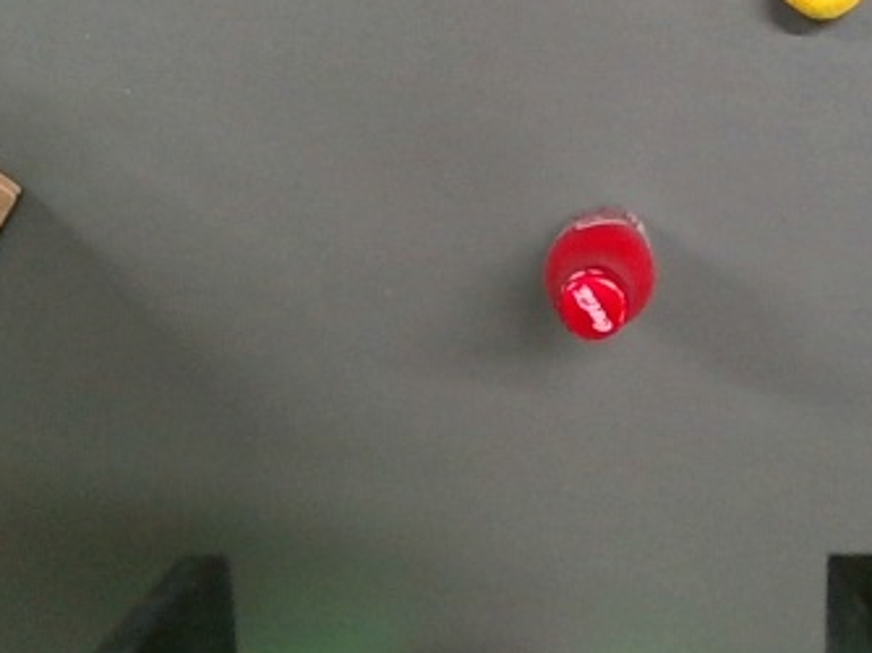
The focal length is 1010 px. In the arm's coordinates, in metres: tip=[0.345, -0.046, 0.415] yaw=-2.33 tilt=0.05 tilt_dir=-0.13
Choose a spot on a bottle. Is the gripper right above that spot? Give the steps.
Bottle: pixel (601, 267)
Spot straight below the gripper: (578, 308)
Gap right in the image ≈ 0.009 m
Gap up in the image ≈ 0.015 m
Image right, in the arm's axes = (cos(yaw), sin(yaw)) = (cos(-2.33), sin(-2.33)) = (-0.688, -0.725)
Image up, in the arm's axes = (-sin(yaw), cos(yaw)) = (0.725, -0.688)
Move = gap right * image right + gap up * image up = 0.009 * (-0.688, -0.725) + 0.015 * (0.725, -0.688) = (0.005, -0.017) m
New position = tip + move = (0.345, -0.046) + (0.005, -0.017) = (0.350, -0.063) m
Length of the move = sqrt(0.005^2 + (-0.017)^2) = 0.018 m
Lined up (within 0.02 m)? 0.018 < 0.02, so yes
